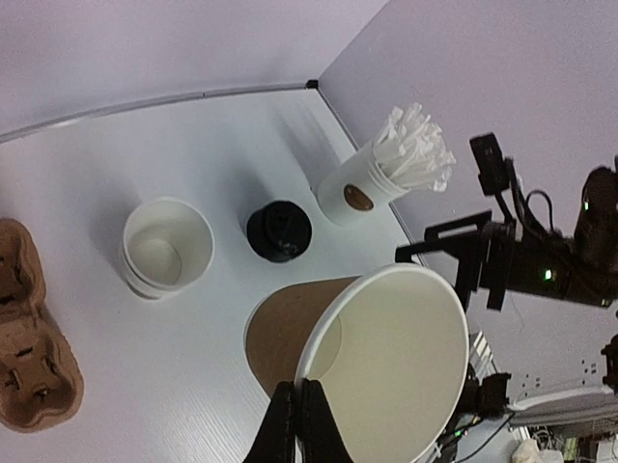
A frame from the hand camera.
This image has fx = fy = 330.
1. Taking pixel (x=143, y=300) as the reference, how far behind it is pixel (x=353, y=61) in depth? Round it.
~31 centimeters.
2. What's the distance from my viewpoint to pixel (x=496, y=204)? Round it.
~57 centimeters.
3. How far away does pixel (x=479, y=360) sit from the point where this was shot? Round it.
~66 centimeters.
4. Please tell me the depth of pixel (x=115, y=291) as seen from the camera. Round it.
~36 centimeters.
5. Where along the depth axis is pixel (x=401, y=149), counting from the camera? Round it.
~43 centimeters.
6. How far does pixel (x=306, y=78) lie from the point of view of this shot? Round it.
~75 centimeters.
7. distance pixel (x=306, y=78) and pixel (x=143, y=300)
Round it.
~62 centimeters.
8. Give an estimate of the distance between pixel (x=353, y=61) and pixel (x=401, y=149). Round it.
~38 centimeters.
